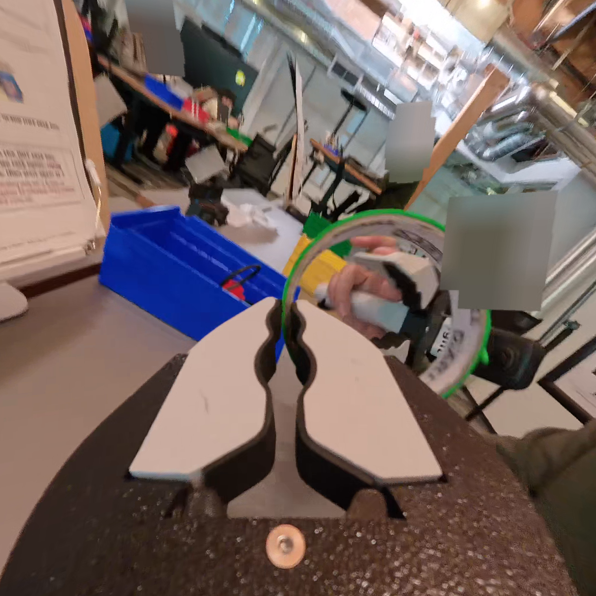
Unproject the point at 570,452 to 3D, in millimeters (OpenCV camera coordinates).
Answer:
(318, 183, 365)

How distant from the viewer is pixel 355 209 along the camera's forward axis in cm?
337.3

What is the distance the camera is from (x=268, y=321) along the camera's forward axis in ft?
0.359

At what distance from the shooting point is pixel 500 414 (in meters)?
3.119

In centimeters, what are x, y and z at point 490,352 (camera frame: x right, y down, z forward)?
(16.1, 4.8, 26.9)

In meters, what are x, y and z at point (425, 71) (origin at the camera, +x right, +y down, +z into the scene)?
(1.811, -3.201, 4.972)

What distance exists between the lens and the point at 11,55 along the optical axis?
252mm

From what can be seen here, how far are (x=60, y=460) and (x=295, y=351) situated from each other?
250 millimetres

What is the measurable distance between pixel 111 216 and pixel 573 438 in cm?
63.2

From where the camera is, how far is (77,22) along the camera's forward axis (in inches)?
12.57

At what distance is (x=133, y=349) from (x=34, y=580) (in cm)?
38.0

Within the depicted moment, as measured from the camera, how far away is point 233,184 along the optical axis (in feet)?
16.530

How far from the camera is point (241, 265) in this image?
24.51 inches

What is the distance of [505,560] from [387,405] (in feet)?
0.113

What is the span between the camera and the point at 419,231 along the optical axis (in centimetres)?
14.0

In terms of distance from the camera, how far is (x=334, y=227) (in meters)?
0.135

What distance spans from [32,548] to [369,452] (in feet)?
0.203

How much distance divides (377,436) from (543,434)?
47.0cm
